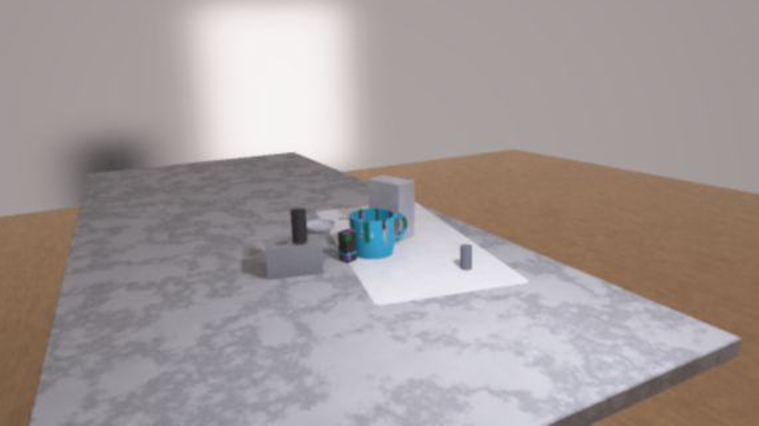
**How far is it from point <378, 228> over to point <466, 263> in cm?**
17.9

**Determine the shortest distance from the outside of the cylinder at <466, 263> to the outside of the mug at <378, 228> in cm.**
14.2

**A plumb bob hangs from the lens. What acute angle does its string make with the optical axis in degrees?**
74

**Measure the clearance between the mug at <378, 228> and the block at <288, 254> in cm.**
7.0

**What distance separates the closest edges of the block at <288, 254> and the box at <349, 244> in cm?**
3.9

